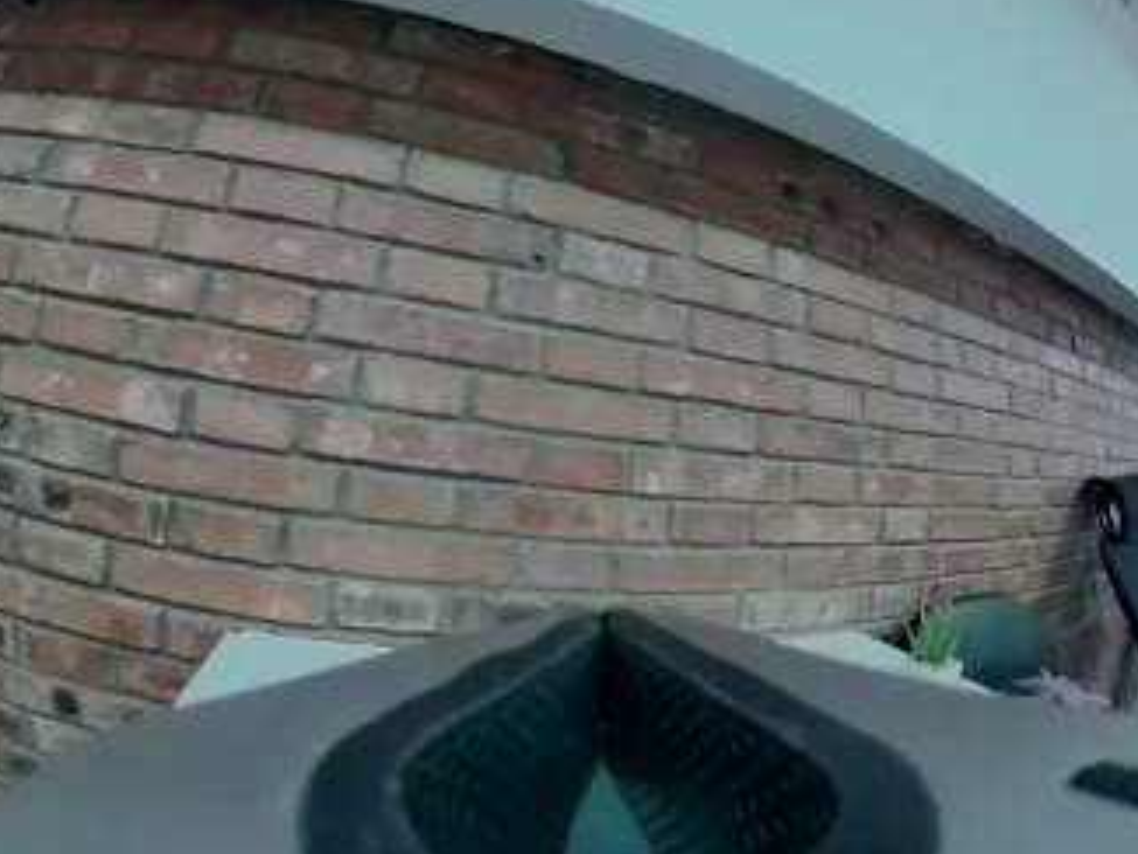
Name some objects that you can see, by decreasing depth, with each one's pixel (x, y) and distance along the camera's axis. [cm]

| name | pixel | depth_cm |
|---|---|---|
| green chair | [1003, 642] | 68.2 |
| green potted plant | [936, 628] | 46.4 |
| white desk | [239, 663] | 37.5 |

